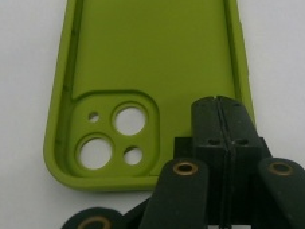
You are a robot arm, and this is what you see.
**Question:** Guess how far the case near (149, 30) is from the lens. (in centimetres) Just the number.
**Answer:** 13.5

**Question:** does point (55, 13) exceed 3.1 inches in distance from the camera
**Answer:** yes

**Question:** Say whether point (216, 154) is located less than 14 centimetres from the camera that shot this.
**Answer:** yes

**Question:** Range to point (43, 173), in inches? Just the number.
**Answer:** 4.7

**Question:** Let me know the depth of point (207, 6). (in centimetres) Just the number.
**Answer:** 14.2

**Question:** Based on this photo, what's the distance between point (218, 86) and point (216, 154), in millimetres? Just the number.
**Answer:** 56

